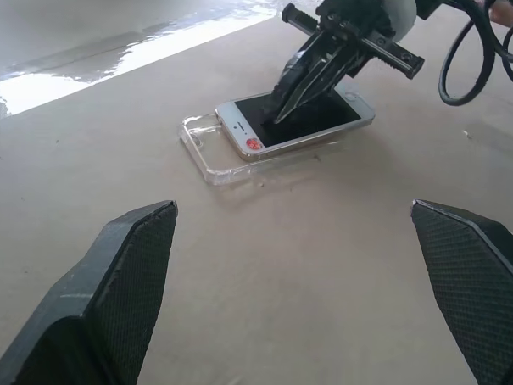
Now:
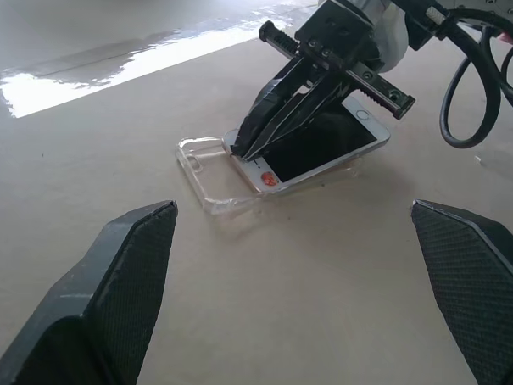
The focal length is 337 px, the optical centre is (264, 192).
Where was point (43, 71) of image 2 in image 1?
[49, 64]
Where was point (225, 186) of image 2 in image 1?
[225, 160]
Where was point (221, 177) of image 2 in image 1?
[221, 153]
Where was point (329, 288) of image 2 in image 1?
[325, 246]
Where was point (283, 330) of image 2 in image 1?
[284, 282]
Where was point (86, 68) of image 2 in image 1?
[88, 60]
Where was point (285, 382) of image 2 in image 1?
[286, 325]
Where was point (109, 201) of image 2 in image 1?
[118, 177]
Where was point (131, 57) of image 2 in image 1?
[130, 48]
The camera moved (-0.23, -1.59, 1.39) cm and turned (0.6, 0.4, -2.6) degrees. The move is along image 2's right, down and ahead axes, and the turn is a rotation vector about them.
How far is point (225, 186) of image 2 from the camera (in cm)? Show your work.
Match in image 1: (225, 160)
Lens distortion: small
With the camera's turn undone = (225, 160) rotated by (-0.6, -0.4, 2.6) degrees = (224, 162)
Disparity in y = 162 - 186 = -24 px
Pixels from centre = 162 - 192 = -30 px
Depth = (focal length * move down - pixels from centre * move ahead) / disparity = (337 * (-1.59) - (-30) * 1.39) / (-24) = (-535.83 - (-41.7)) / (-24) = -494.13 / (-24) = 20.6 cm
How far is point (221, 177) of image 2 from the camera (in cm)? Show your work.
Match in image 1: (221, 153)
Lens distortion: small
With the camera's turn undone = (221, 153) rotated by (-0.6, -0.4, 2.6) degrees = (220, 155)
Disparity in y = 155 - 177 = -22 px
Pixels from centre = 155 - 192 = -37 px
Depth = (focal length * move down - pixels from centre * move ahead) / disparity = (337 * (-1.59) - (-37) * 1.39) / (-22) = (-535.83 - (-51.43)) / (-22) = -484.4 / (-22) = 22.0 cm
